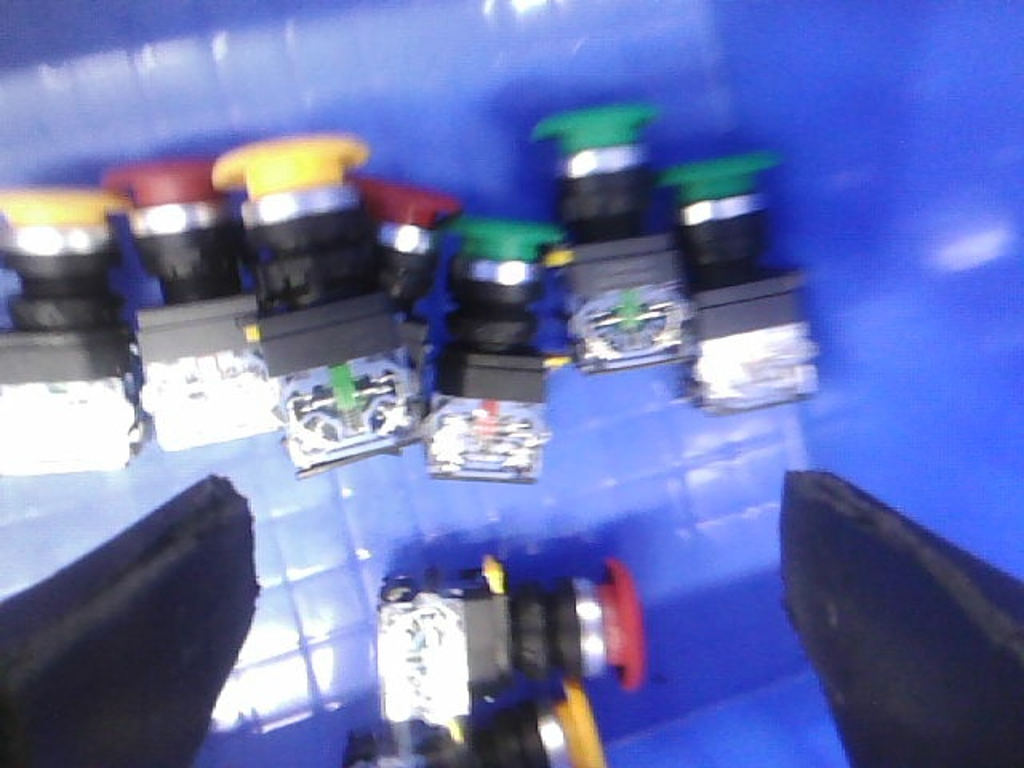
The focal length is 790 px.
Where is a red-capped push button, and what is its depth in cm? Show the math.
Location: (396, 204)
Endpoints: (401, 222), (408, 184)
Size in the image = √((408 − 401)² + (222 − 184)²) = 39 px
Actual size ≈ 1.1 cm
Depth = focal length × actual size / size in the image = 790 × 1.1 / 39 = 22.3 cm
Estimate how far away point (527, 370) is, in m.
0.23
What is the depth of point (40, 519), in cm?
23.6
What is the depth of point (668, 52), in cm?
25.8
